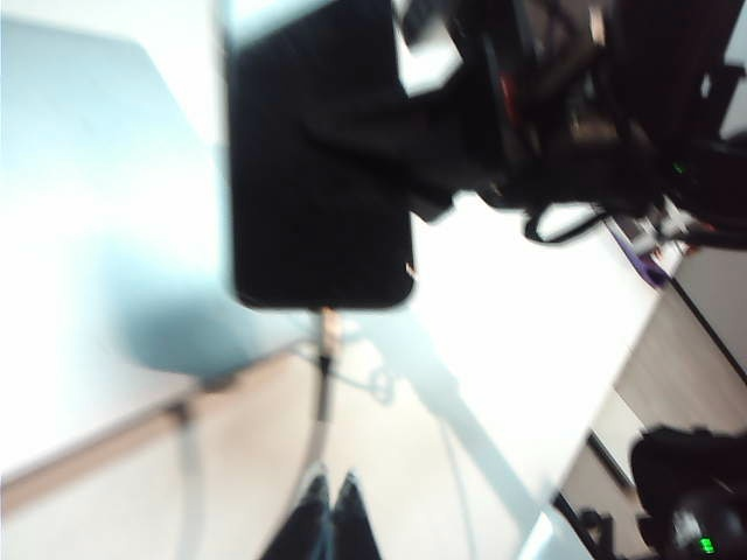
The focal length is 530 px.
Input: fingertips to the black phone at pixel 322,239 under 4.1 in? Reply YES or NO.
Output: NO.
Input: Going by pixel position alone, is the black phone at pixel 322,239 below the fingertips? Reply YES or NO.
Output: NO.
